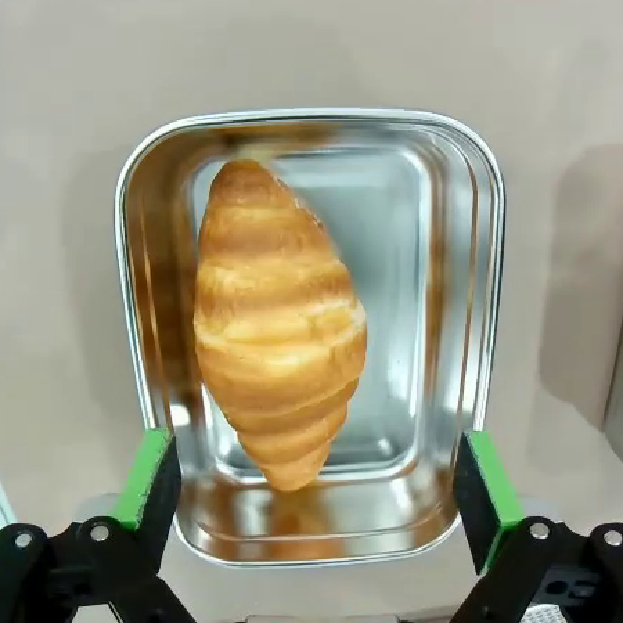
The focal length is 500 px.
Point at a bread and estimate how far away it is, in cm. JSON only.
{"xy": [280, 331], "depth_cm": 17.1}
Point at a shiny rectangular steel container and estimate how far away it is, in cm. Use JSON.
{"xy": [403, 186], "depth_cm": 20.3}
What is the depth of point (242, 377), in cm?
17.3
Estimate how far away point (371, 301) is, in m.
0.221
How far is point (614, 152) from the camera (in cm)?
20.8
